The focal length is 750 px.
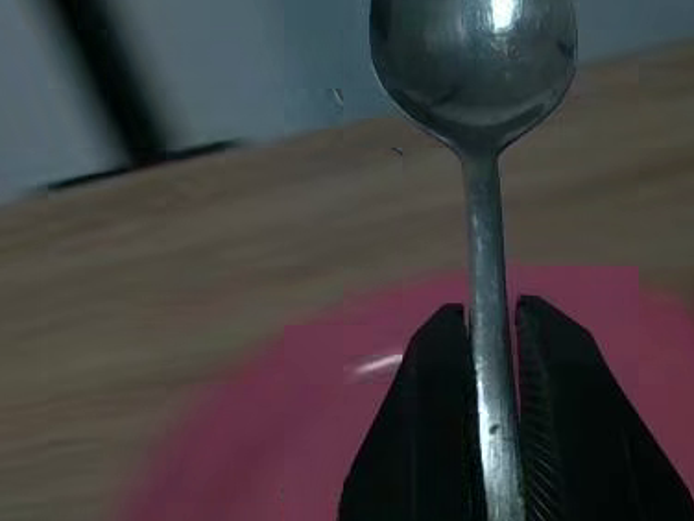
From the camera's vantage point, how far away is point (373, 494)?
7.1cm

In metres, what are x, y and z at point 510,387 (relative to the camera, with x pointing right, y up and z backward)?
(0.019, -0.015, -0.088)

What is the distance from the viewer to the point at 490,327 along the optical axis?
3.72 inches

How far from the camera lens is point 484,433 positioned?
8.4cm

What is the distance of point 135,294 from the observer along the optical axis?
361 millimetres

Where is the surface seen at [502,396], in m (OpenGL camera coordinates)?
(0.018, -0.015, -0.086)

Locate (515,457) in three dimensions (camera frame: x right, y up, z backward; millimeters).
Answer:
(18, -21, -81)

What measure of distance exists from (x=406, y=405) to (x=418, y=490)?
0.012m

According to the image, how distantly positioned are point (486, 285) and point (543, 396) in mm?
25

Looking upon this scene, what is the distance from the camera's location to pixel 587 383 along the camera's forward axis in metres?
0.080

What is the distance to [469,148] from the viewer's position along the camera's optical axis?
124 mm

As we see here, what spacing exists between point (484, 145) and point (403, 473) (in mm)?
67

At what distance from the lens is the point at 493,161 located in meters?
0.120

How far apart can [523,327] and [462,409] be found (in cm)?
2.0

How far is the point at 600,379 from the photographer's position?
0.080 m

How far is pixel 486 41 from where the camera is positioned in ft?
0.386

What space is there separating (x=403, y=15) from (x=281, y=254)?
0.778 ft
